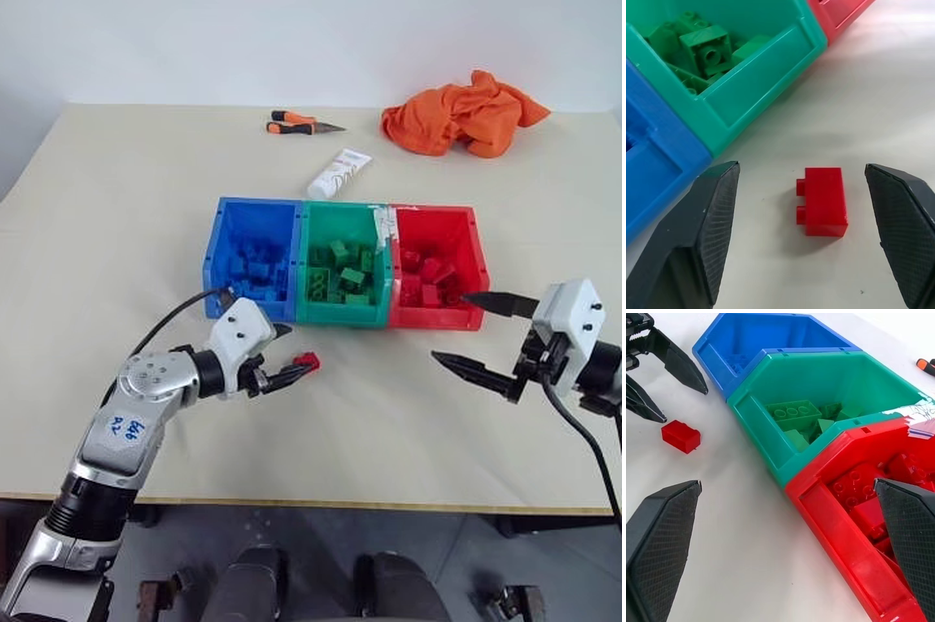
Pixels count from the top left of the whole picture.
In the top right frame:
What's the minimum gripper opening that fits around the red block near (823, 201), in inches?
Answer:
0.8 in
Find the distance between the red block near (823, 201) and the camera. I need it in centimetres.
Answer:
12.3 cm
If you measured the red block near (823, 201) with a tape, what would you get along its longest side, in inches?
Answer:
1.4 in
